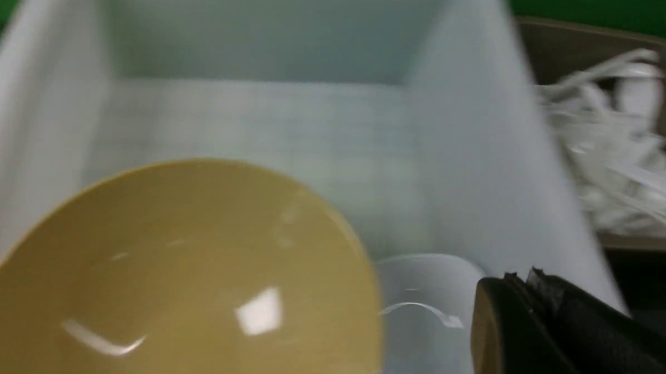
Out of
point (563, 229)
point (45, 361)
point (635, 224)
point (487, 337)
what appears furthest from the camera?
point (635, 224)

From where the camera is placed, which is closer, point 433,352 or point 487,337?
point 487,337

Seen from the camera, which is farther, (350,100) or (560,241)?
(350,100)

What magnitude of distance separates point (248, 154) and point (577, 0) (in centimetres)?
41.0

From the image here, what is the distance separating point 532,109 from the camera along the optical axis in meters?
0.401

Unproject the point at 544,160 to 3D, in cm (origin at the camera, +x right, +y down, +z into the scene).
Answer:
(15.8, -1.9, 37.6)

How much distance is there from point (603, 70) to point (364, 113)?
0.294m

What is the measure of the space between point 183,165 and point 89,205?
0.211ft

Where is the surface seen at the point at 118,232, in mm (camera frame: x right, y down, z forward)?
(-141, 30, 330)

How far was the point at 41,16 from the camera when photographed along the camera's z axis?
37.9 cm

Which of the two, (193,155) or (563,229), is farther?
(193,155)

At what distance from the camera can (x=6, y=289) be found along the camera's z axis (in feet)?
0.889

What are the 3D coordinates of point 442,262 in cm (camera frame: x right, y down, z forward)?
(8.7, 6.0, 39.8)

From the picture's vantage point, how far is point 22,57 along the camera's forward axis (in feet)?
1.161

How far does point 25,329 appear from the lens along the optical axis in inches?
10.95

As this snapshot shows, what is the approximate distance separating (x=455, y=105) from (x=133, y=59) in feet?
1.133

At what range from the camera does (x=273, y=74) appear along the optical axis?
59.1 cm

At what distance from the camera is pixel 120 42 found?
51.4 cm

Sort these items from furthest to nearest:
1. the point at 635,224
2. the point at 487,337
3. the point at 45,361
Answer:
the point at 635,224 → the point at 45,361 → the point at 487,337

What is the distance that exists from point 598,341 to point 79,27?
45.6 centimetres

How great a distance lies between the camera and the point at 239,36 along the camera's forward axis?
0.542 m

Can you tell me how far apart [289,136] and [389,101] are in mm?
140

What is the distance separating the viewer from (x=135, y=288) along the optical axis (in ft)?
1.123
